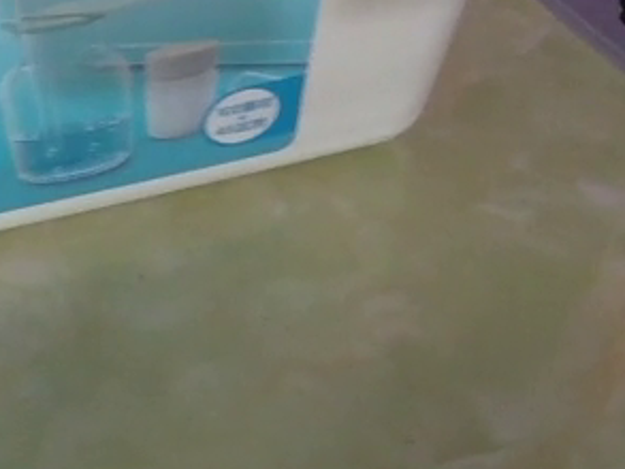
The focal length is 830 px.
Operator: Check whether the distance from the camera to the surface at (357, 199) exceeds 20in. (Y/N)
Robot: N.
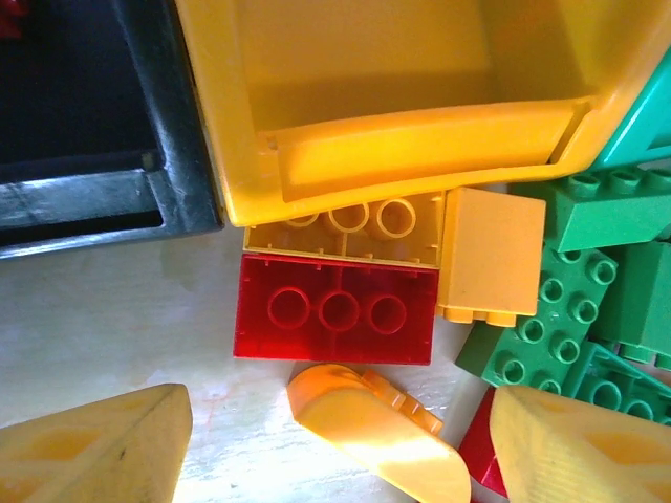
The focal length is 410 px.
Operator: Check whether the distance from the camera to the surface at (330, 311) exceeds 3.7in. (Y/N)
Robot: Y.
